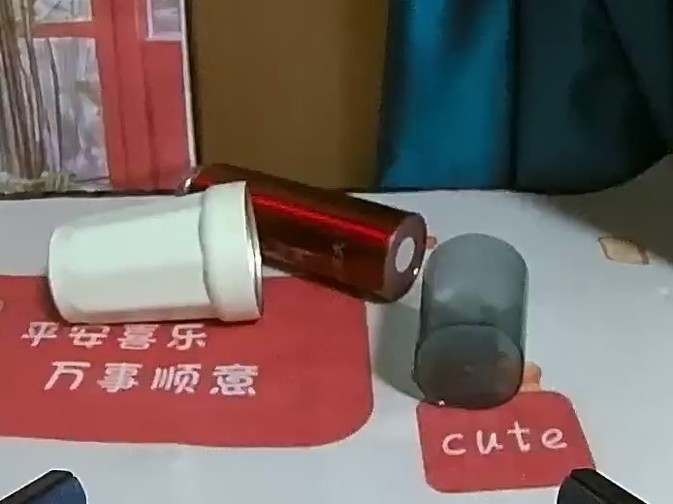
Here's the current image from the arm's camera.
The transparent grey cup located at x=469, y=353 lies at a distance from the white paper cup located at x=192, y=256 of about 17.6 centimetres.
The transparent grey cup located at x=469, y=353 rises 6.1 centimetres from the table.
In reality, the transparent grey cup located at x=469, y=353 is 5.9 centimetres wide.
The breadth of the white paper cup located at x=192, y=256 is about 7.7 centimetres.
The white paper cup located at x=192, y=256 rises 8.5 centimetres from the table.
